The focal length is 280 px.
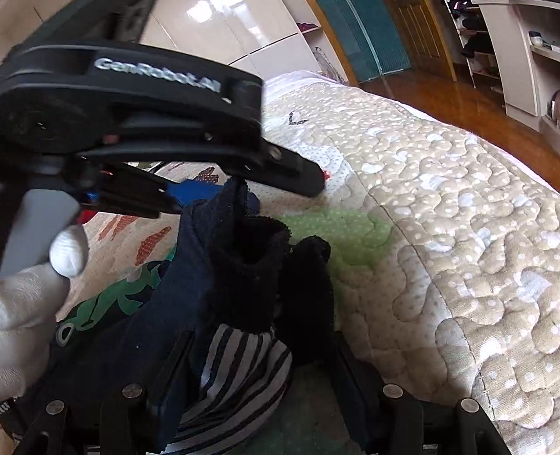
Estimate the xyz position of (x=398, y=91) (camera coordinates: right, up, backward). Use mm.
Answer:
(1024, 1201, -2027)

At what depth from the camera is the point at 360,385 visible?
0.070 metres

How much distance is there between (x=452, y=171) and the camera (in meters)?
0.152

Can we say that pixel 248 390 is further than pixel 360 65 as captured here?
No

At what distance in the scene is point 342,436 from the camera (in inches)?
2.93

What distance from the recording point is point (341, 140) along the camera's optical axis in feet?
0.782

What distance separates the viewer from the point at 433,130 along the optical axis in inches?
7.69

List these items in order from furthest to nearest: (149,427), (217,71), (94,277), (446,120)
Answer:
(446,120)
(94,277)
(217,71)
(149,427)

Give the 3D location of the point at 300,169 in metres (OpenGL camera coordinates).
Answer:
(0.009, 0.026, -0.121)

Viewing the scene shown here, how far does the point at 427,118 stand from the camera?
218mm

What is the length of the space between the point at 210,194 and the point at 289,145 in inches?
5.88

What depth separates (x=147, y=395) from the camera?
0.061 meters

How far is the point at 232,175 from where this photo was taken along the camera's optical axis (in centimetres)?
11.2

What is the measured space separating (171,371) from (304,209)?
0.462 feet

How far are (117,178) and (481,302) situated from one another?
0.181m

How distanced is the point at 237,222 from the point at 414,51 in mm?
3148

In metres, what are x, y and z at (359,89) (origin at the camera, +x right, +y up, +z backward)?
(0.112, 0.194, -0.342)

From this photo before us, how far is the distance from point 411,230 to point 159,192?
141 mm

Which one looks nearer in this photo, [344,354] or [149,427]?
[149,427]

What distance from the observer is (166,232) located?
29.4cm

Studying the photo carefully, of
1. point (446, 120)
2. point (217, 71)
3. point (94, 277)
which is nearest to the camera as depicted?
point (217, 71)

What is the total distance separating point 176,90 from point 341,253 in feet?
0.362

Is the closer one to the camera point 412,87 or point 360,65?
point 412,87
